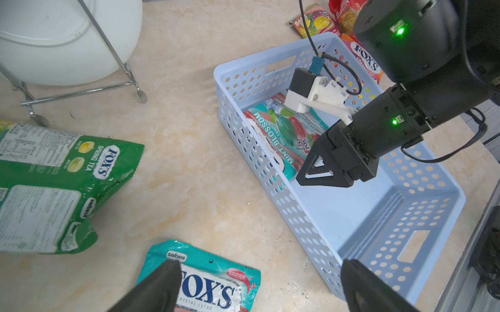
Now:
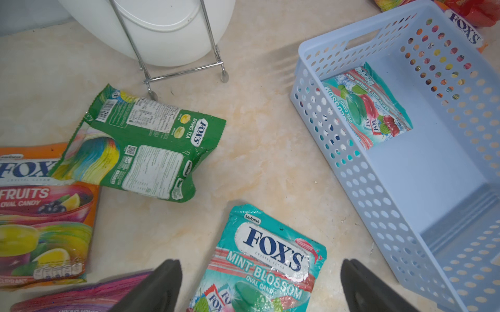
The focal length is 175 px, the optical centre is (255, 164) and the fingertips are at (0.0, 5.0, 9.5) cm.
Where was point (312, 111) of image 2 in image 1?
[237, 133]
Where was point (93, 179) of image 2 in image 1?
out of view
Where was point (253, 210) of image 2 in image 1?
[178, 245]
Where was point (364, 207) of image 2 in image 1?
[294, 224]
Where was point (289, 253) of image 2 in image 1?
[217, 290]
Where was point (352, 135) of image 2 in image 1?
[271, 158]
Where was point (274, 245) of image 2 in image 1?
[201, 284]
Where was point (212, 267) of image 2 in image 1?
out of view
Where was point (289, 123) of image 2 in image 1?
[219, 144]
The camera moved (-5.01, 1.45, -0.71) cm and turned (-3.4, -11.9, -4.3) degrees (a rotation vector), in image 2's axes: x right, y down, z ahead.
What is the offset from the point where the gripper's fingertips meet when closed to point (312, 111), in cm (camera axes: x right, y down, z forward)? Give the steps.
In image 1: (237, 133)
Lens distortion: small
Without the rotation = (237, 133) rotated by (3.4, 11.9, 4.3) degrees = (276, 122)
Parallax in x = 276 - 312 = -36 px
Pixels from centre = 276 - 255 = 21 px
Depth = (focal length × move right - pixels from centre × move ahead) / parallax = (175 × (-5.01) - 21 × (-0.71)) / (-36) = (-876.75 - (-14.91)) / (-36) = -861.84 / (-36) = 23.9 cm
Right of the camera ≈ 7.7 cm
Down from the camera ≈ -6.8 cm
From the fingertips = (right, down, depth) - fingertips = (7.7, -6.8, 23.9) - (0.0, 5.0, 9.5) = (7.7, -11.8, 14.4) cm
Is that point where the fingertips would close? no
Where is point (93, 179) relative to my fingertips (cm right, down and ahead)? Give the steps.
In image 1: out of view, so can't triangulate
Estimated depth ≈ 20.6 cm
Right of the camera ≈ -19.2 cm
Down from the camera ≈ 1.6 cm
From the fingertips = (right, down, depth) - fingertips = (-19.2, 1.6, 20.6) - (0.0, 5.0, 9.5) = (-19.2, -3.4, 11.1) cm
Is that point where the fingertips would close? no
